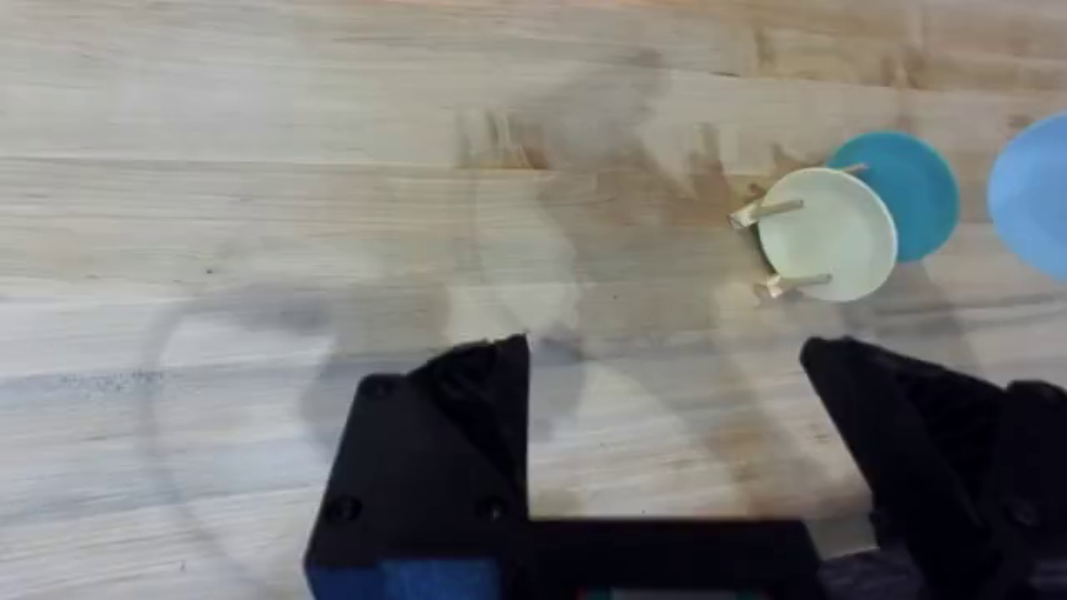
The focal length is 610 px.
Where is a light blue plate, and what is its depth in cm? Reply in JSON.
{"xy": [909, 177], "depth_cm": 48.7}
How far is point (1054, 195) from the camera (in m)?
0.380
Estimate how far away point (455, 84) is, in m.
0.469
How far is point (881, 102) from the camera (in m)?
0.600
